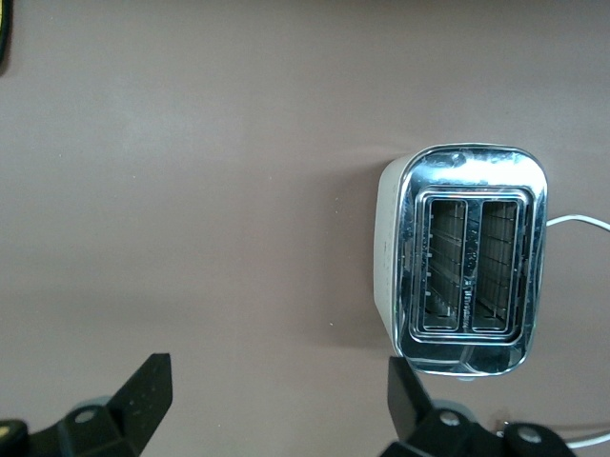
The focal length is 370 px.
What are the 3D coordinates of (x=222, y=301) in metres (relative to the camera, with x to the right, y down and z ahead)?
(-0.135, 0.113, 0.585)

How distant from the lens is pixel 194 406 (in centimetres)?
60.8

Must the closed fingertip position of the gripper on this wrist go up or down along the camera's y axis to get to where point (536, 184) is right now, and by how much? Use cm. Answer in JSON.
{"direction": "up", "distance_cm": 10.6}

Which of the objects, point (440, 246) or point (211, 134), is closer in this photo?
point (440, 246)

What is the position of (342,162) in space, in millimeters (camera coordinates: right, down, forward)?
(53, -101, 552)

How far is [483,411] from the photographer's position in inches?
23.11

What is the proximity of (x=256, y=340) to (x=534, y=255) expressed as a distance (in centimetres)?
40.9

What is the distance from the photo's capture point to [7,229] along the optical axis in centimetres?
58.6

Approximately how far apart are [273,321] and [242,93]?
0.352 m

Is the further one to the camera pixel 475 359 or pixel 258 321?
pixel 258 321

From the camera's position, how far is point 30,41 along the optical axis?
55.1 cm

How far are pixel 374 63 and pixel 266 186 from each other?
239mm

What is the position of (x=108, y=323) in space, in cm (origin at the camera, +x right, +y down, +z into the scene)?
(-32.5, 15.2, 59.8)

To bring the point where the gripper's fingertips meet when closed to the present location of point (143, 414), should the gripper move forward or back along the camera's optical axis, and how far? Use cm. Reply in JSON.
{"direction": "back", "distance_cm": 4.0}

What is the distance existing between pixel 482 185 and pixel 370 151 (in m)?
0.210

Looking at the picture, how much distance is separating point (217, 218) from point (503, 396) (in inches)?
21.00

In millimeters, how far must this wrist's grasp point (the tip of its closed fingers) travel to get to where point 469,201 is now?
290

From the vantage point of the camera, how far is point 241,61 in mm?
541

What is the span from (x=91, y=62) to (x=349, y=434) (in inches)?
28.04

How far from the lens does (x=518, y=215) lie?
1.236 ft

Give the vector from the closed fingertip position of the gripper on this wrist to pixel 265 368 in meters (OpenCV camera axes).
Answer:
(-0.057, 0.165, 0.432)

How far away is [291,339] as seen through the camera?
58.8 centimetres

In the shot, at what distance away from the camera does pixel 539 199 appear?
1.219 ft

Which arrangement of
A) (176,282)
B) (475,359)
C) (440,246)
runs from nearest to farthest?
(475,359), (440,246), (176,282)

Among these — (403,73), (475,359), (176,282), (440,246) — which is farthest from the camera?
(176,282)

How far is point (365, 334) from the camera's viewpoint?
0.582 m
